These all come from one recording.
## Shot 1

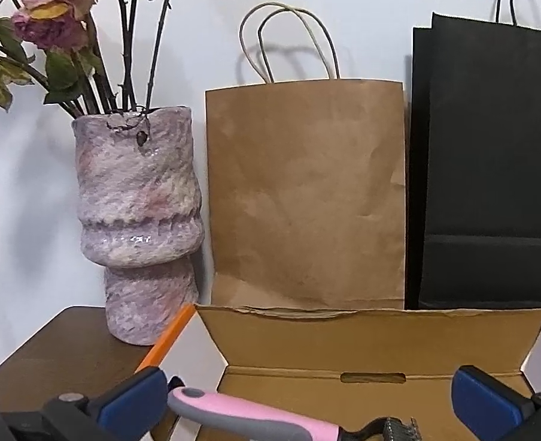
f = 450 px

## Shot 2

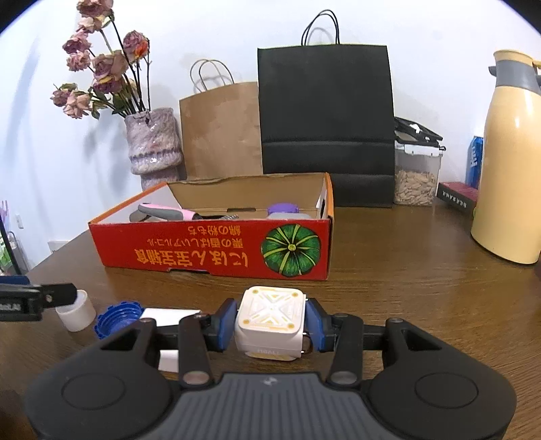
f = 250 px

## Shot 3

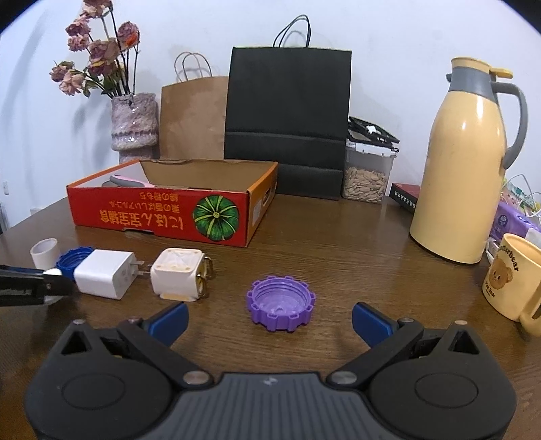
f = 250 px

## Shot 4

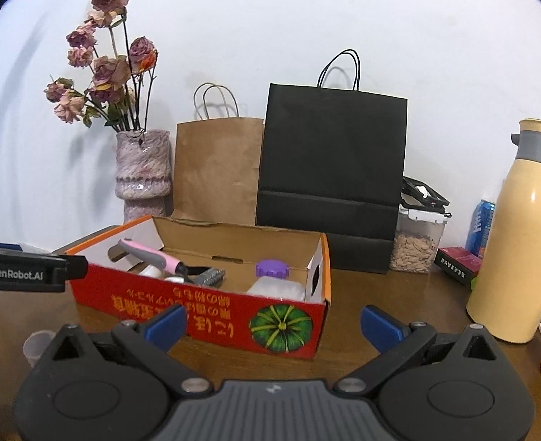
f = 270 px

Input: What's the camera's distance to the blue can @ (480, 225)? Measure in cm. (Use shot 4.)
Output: 47.3cm
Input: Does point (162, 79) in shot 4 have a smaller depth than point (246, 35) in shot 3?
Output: no
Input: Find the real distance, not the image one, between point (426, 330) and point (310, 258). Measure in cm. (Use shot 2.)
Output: 13.1cm
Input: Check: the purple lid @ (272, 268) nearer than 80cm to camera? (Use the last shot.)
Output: yes
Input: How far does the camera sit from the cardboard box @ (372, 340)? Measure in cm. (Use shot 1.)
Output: 36.8cm
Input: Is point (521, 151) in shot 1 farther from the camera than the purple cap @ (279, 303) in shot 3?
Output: yes
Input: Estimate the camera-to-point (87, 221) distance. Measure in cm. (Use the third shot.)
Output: 33.0cm
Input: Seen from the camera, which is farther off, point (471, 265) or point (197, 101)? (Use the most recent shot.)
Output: point (197, 101)
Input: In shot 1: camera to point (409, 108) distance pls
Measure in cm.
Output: 44.8cm
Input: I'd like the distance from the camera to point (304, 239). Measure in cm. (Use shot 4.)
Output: 43.8cm
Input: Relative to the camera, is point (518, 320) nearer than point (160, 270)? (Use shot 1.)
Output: yes
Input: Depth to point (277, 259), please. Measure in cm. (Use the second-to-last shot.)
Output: 28.7cm
